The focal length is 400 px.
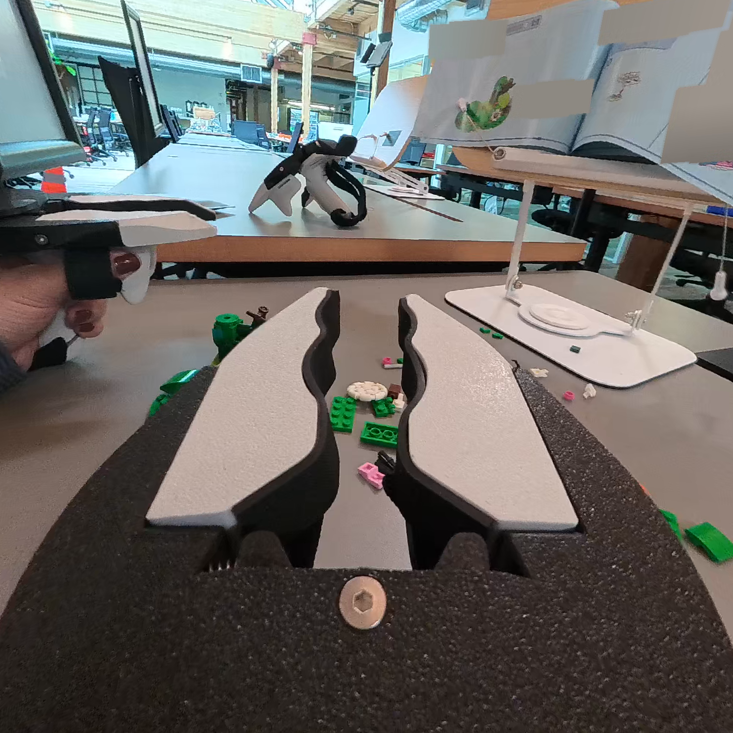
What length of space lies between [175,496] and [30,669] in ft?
0.078

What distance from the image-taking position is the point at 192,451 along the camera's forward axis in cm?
7.5

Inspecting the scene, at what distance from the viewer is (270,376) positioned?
91mm

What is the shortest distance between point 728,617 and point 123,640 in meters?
0.234

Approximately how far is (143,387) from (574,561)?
11.06 inches

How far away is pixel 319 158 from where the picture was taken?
1.753 feet

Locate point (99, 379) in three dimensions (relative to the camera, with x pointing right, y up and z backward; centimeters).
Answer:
(-18.4, -0.7, -27.5)

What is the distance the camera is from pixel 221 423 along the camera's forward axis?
80 mm

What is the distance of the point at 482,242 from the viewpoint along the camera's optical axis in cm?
57.5

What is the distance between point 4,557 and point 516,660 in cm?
20.8

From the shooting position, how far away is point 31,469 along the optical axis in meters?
0.207

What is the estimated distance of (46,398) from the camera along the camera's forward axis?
0.254 m

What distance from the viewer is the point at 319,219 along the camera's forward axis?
59.9cm

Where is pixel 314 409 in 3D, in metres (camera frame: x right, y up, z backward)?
(-0.011, -0.008, -0.083)

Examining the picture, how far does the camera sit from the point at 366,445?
247mm

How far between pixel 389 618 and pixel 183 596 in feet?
0.084

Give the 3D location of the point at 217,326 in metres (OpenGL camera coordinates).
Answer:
(-0.105, 0.030, -0.277)
